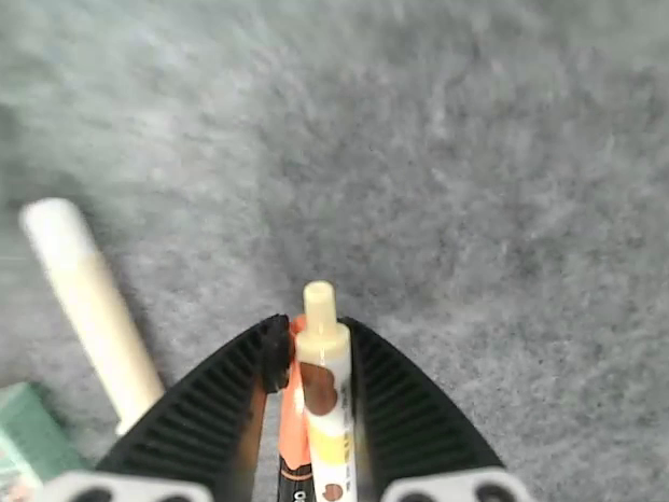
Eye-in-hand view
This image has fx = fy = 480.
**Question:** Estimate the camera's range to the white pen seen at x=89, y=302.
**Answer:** It's about 12.3 cm away.

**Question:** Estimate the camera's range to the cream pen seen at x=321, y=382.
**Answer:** It's about 10.9 cm away.

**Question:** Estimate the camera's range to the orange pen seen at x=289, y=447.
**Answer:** It's about 12.1 cm away.

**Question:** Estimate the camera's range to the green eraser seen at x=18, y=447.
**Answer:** It's about 13.4 cm away.

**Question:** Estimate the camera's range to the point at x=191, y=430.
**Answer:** It's about 8.9 cm away.

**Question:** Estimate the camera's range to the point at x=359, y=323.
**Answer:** It's about 12.4 cm away.

